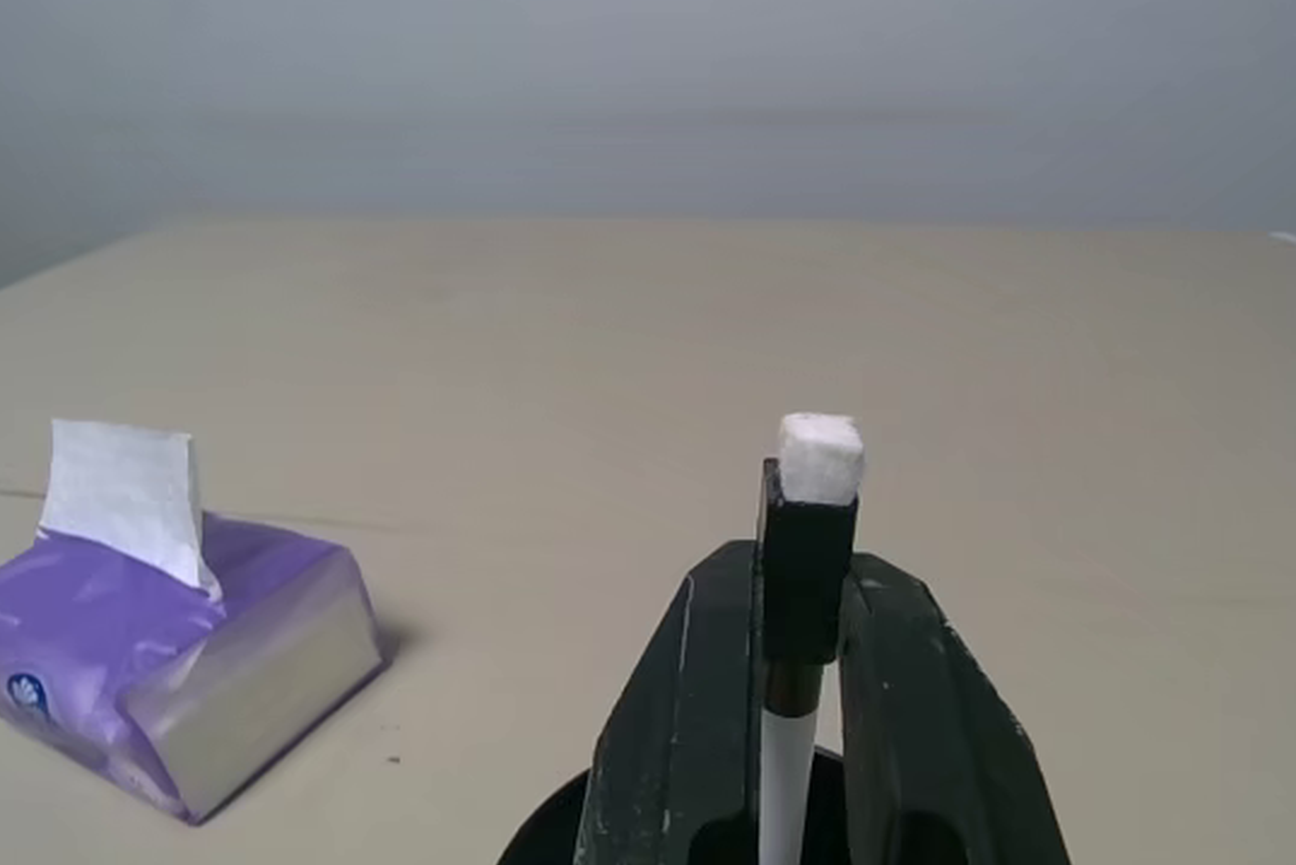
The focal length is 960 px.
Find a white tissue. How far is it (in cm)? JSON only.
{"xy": [121, 495], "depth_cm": 35.4}
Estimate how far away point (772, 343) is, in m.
0.705
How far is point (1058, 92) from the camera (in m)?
1.247
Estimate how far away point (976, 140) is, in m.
1.297
